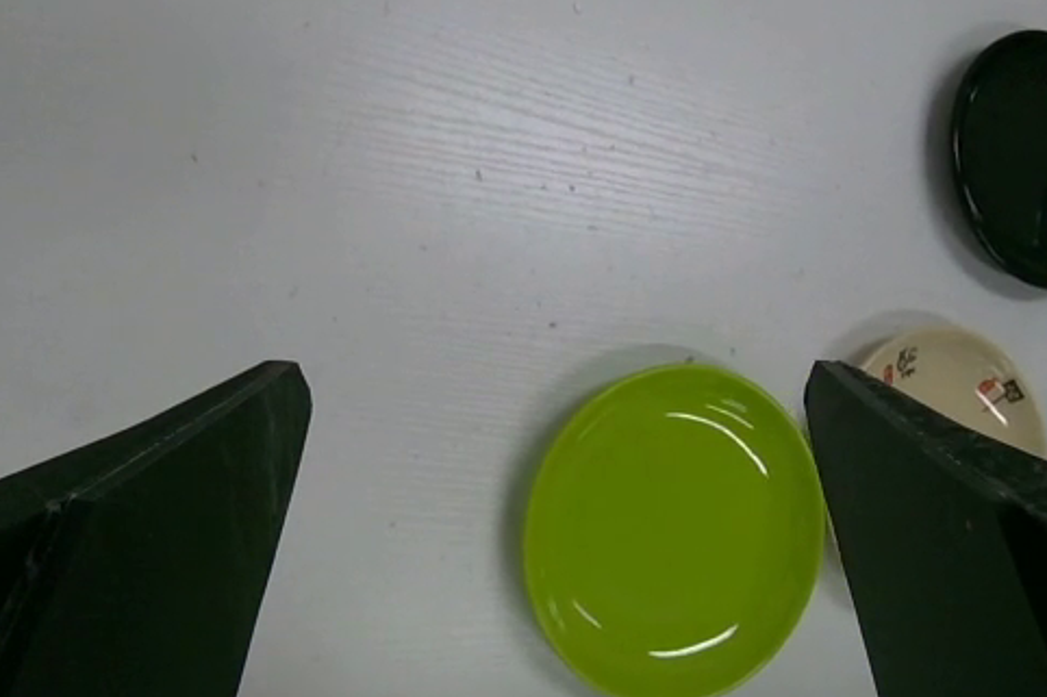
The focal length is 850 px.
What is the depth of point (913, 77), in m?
0.465
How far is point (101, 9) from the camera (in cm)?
31.7
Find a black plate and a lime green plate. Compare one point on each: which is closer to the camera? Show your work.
Black plate: at (1045, 144), depth ≈ 49.1 cm
Lime green plate: at (678, 511), depth ≈ 38.7 cm
Depths: 38.7 < 49.1
Closer: lime green plate
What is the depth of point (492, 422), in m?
0.363
